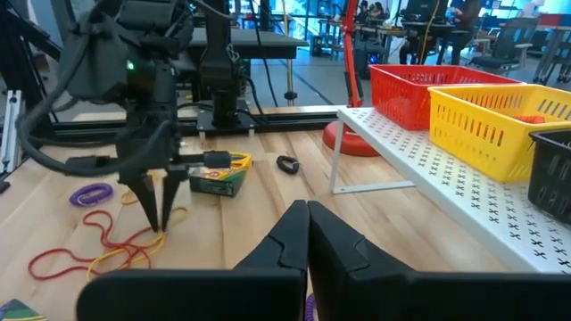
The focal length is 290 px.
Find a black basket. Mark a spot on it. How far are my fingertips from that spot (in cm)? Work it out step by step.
Where the fingertips would meet: pixel (310, 211), depth: about 10.9 cm
Black basket: pixel (550, 183), depth: about 19.5 cm
Ahead = object depth - fingertip depth = 19.5 - 10.9 = 8.6 cm
Right of the fingertips: about 17.2 cm
Down from the fingertips: about -0.4 cm
Total distance = sqrt(ahead^2 + right^2 + down^2) = sqrt(8.6^2 + 17.2^2 + (-0.4)^2) = 19.2 cm
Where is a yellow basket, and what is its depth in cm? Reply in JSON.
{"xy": [476, 132], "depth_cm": 24.9}
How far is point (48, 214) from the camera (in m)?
0.388
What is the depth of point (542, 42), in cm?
383.1
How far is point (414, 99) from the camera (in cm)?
31.9
